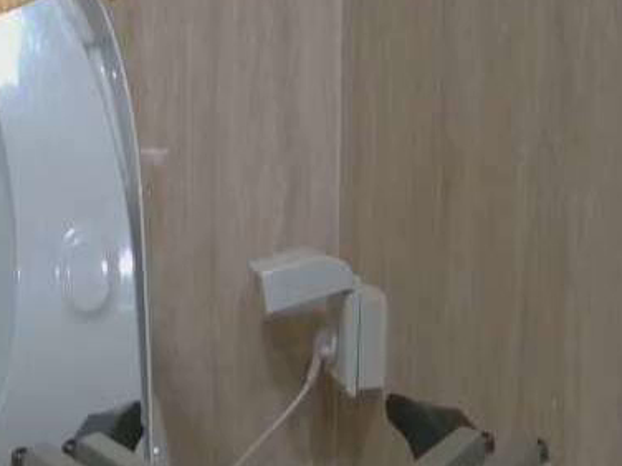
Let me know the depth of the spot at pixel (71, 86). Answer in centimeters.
About 37.4 cm.
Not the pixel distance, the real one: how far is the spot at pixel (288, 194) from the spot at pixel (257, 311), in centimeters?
My estimate is 13.0 cm.
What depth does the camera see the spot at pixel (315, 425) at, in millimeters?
About 742 mm from the camera.
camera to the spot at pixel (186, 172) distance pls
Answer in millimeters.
It's roughly 703 mm from the lens.
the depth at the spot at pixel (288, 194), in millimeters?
Estimated at 749 mm.
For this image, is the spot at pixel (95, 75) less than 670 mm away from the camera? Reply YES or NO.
YES
